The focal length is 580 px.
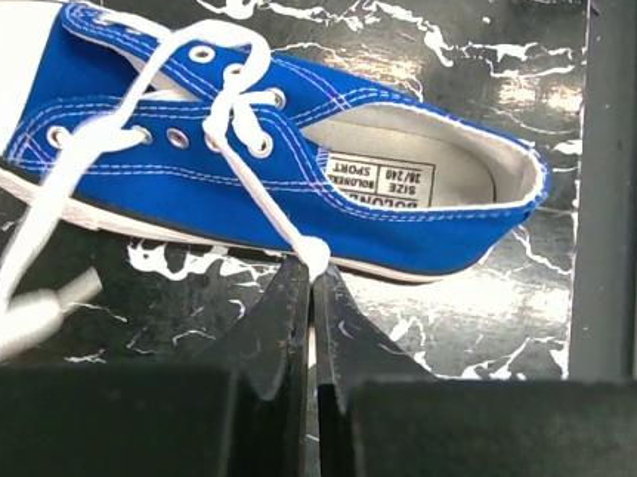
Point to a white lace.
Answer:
[271,206]

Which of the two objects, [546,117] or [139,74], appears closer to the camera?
[139,74]

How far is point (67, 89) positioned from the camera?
225 mm

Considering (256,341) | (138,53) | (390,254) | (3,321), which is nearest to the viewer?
(256,341)

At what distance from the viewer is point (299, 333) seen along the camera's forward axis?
9.7cm

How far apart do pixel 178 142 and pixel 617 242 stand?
210mm

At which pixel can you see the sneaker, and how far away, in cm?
(293, 161), 20.1 cm

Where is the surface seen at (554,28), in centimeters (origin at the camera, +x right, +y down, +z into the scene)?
(12.2, -10.8, 28.8)

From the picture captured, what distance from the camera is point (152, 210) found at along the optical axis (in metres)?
0.23

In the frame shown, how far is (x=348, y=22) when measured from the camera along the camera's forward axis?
28.2 centimetres

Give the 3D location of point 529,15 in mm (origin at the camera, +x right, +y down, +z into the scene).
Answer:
(109, -115, 288)

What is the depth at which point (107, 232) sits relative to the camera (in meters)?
0.26

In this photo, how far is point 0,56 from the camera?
8.91 inches

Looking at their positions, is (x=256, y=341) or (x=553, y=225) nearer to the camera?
(x=256, y=341)

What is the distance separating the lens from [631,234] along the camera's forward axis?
0.28m

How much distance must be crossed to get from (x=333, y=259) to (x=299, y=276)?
115 millimetres

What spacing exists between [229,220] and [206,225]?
0.01 m

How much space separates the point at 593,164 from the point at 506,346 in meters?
0.10

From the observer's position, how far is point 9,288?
0.25 metres
